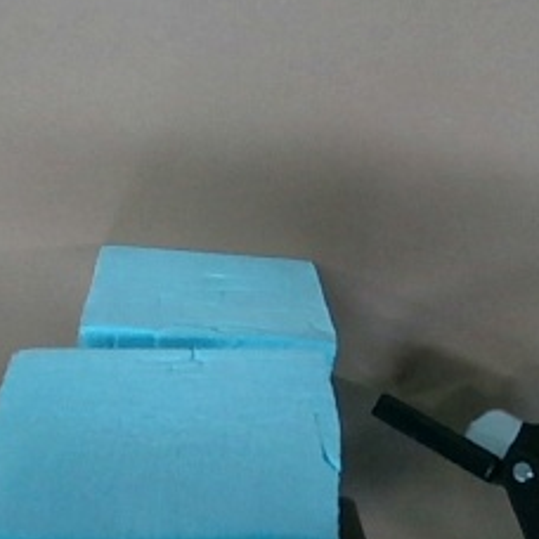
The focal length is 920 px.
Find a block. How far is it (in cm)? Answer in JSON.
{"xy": [157, 296], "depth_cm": 23.3}
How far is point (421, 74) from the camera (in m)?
0.253
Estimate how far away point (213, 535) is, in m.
0.139
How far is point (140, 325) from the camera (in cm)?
21.7
